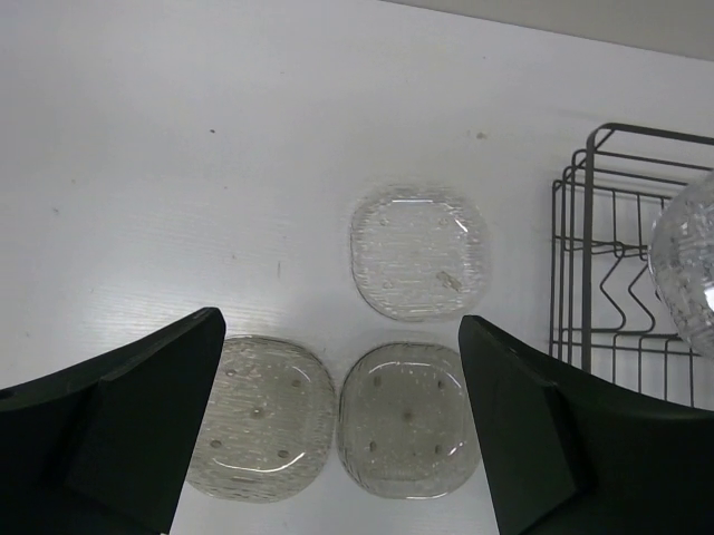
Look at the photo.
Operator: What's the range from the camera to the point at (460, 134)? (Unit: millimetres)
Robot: Looks like 477 mm.
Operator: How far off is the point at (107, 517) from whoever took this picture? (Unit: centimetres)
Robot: 8.5 cm or so.
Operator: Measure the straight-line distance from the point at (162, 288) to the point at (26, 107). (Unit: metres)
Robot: Best guess: 0.219 m.
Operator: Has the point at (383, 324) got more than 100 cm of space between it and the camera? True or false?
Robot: False.
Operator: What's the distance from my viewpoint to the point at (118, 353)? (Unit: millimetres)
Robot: I'd estimate 101 mm.
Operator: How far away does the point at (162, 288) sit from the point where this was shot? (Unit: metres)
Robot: 0.412 m, roughly.
